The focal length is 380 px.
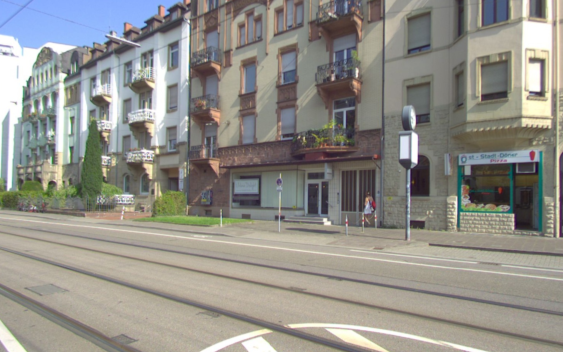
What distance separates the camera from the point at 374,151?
20482 mm

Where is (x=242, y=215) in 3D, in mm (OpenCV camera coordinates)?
(-2650, 2624, 26214)

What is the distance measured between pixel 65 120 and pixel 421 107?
139 feet

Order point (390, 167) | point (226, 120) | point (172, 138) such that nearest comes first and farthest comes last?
point (390, 167)
point (226, 120)
point (172, 138)

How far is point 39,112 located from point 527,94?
54.8 meters

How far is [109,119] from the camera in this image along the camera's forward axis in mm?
38535

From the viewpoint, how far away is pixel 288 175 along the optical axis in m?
24.1

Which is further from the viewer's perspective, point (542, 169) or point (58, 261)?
point (542, 169)

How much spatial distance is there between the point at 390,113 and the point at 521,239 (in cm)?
834

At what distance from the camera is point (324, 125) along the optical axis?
22.5 meters

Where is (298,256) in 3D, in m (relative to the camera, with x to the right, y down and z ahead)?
(0.50, 2.25, 11.03)

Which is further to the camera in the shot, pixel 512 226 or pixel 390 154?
pixel 390 154

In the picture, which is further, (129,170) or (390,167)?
(129,170)

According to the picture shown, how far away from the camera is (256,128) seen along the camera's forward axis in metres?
26.0

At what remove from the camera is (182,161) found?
30658 mm

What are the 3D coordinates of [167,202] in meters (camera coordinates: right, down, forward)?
(-8.56, 1.90, 28.49)

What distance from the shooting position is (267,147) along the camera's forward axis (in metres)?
25.2

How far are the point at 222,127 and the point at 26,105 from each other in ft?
140

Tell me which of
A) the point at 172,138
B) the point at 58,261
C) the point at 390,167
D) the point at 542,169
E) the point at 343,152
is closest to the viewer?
the point at 58,261

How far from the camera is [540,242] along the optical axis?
45.9 feet

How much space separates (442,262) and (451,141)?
353 inches

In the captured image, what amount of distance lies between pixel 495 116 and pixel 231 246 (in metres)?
11.9

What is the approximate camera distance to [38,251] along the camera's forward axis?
1022 cm
